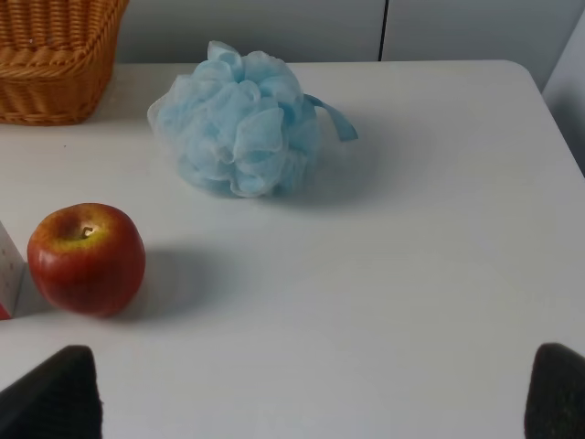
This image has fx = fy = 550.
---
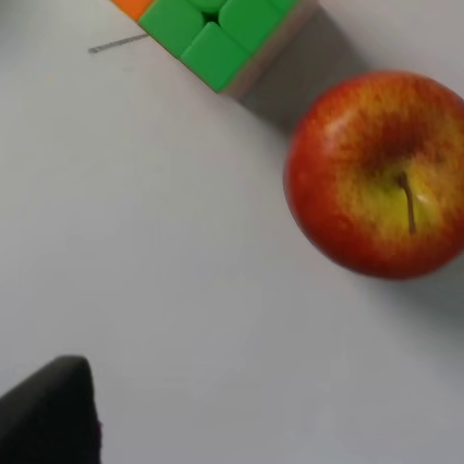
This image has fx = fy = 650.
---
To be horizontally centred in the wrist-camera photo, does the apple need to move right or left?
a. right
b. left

b

